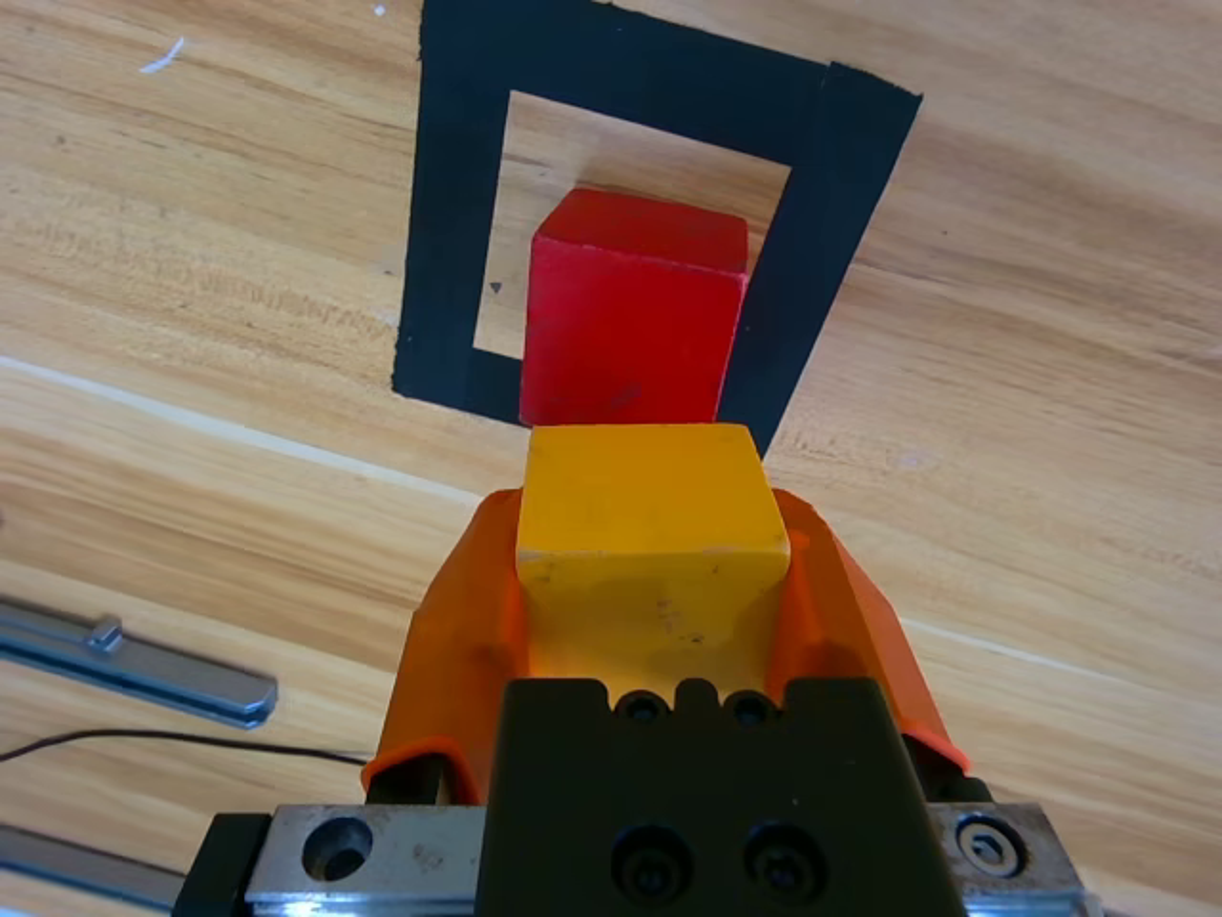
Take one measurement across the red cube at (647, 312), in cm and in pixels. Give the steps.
Real span: about 4.0 cm
Edge pixels: (528, 304), (739, 319)
Span in pixels = sqrt((739 - 528)^2 + (319 - 304)^2) = 212 px
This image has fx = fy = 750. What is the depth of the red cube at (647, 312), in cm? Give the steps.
Depth = focal length * real span / span in pixels = 750 * 4.0 / 212 = 14.2 cm
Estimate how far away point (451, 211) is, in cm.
17.6
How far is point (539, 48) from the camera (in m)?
0.154
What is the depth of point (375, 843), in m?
0.078
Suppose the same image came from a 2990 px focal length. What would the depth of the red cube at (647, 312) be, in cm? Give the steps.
Depth = focal length * real span / span in pixels = 2990 * 4.0 / 212 = 56.4 cm
